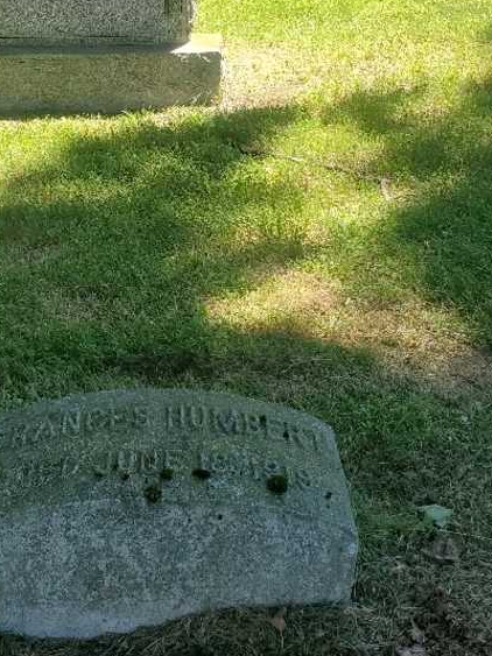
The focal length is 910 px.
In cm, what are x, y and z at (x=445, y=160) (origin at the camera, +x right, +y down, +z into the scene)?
(107, -90, 491)

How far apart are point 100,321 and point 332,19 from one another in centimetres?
522

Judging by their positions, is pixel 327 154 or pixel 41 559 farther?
pixel 327 154

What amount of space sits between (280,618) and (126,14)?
4.63 m

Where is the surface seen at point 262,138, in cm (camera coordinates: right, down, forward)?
(10, -112, 531)

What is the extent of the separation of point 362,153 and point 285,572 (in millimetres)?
3260

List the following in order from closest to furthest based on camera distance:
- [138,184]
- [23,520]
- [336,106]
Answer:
[23,520]
[138,184]
[336,106]

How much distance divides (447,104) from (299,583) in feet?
13.4

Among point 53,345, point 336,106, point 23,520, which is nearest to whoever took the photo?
point 23,520

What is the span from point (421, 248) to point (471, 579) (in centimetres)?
188

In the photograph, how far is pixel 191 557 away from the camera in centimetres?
221

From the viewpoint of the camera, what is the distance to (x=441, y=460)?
289 cm

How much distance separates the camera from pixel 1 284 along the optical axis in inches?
148

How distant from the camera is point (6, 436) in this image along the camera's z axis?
2.39 metres

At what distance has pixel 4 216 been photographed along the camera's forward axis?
4393mm

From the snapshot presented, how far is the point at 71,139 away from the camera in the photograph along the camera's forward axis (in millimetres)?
5322

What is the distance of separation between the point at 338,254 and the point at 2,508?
2.27m

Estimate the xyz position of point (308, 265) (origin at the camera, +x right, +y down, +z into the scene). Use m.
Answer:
(0.27, -0.28, 3.99)

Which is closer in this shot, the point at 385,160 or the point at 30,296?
the point at 30,296

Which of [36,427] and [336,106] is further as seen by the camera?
[336,106]

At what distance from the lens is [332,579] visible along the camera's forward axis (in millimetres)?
2309

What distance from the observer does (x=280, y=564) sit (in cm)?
226

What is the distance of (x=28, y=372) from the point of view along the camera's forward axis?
10.6 feet
